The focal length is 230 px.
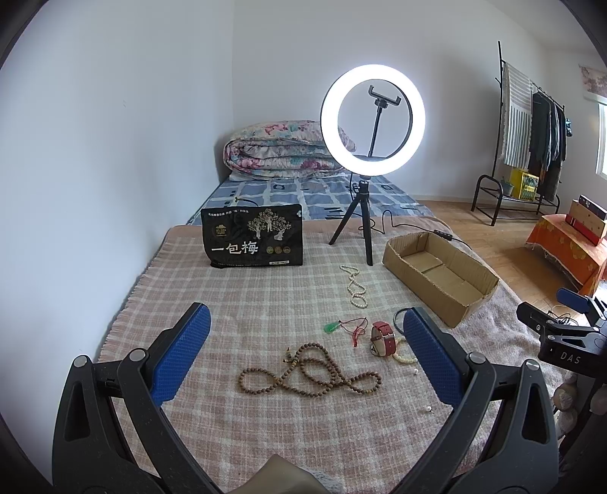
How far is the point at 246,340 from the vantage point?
36.5 cm

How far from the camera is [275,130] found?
1.165m

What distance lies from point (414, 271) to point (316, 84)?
62.39 inches

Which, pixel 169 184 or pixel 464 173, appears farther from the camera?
pixel 464 173

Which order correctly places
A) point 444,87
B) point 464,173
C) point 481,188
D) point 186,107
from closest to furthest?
point 186,107, point 444,87, point 481,188, point 464,173

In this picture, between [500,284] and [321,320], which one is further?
[500,284]

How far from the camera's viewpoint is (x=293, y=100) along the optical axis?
1.508m

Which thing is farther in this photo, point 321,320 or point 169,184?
point 169,184

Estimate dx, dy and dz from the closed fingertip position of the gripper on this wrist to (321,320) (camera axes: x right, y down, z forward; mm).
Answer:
(32, 112, 278)

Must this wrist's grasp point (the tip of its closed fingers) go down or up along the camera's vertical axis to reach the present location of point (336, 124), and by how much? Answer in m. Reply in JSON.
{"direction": "up", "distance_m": 0.263}

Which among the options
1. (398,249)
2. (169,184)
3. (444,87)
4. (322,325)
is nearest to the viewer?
(322,325)

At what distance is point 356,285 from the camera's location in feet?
1.622

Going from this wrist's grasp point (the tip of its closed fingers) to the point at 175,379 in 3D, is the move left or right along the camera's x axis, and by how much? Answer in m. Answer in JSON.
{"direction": "left", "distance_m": 0.050}

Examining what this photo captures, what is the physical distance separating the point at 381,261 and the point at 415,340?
50.4cm

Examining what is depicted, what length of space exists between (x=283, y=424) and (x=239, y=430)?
60 millimetres

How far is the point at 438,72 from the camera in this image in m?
1.367

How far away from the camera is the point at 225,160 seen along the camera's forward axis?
118.4 centimetres

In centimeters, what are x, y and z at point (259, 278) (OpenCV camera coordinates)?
(-10.1, 8.7, 51.2)

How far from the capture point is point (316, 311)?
43.1cm

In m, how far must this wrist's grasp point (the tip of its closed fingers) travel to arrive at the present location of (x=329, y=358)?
0.256

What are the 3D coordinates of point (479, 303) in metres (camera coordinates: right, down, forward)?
(0.341, 0.125, 0.348)

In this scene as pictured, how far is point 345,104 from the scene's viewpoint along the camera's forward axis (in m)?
1.552

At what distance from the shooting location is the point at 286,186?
1.171 meters

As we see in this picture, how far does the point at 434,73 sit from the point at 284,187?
1.675m

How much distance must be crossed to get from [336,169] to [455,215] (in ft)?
3.841

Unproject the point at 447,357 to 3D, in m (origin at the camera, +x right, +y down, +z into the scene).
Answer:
(0.053, 0.043, 0.066)

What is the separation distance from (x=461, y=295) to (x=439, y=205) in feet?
5.687
